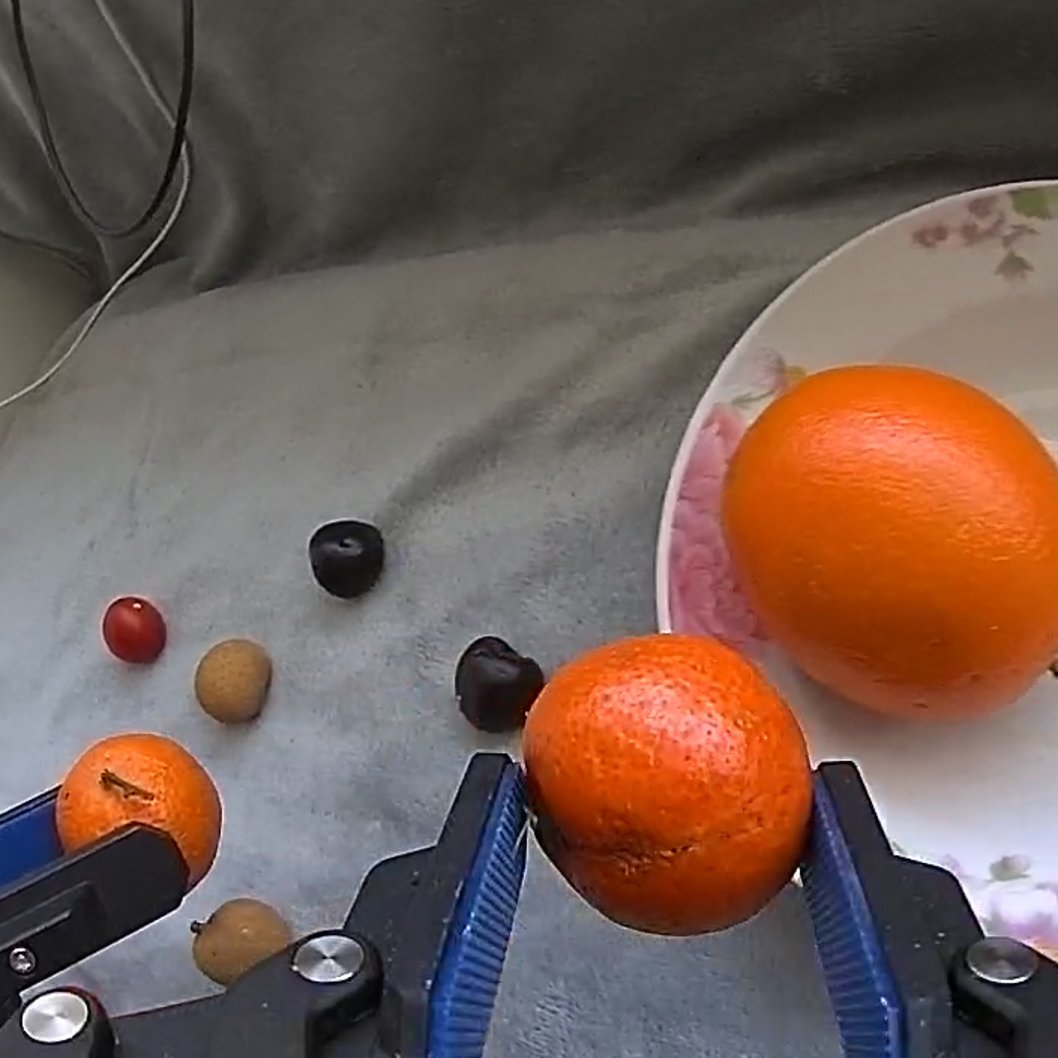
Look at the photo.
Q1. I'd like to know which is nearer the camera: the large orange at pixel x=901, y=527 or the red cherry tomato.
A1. the large orange

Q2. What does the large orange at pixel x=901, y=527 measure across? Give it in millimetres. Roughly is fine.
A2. 72 millimetres

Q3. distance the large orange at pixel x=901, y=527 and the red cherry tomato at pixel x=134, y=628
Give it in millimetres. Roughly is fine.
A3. 280 millimetres

